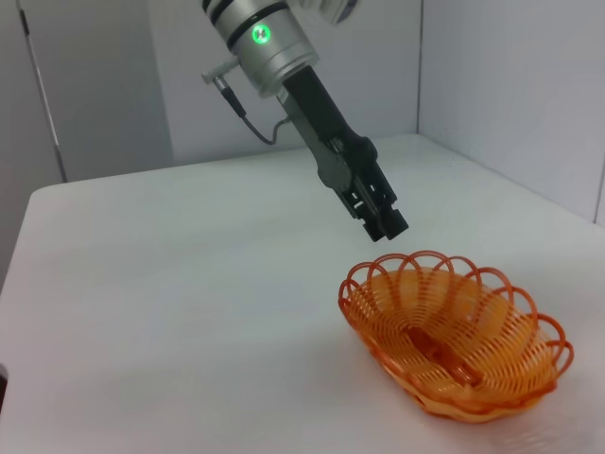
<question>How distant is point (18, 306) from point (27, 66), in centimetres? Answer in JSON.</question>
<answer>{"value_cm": 60}</answer>
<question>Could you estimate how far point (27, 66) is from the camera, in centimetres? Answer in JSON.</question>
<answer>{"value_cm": 97}</answer>
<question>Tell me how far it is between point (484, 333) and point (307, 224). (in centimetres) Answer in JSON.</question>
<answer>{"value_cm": 27}</answer>
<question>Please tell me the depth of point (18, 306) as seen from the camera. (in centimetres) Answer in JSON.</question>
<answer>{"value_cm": 52}</answer>
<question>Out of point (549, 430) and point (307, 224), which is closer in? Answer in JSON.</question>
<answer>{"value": "point (549, 430)"}</answer>
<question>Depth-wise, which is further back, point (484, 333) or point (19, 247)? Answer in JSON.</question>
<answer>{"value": "point (19, 247)"}</answer>
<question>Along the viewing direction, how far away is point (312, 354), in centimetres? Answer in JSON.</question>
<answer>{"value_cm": 43}</answer>
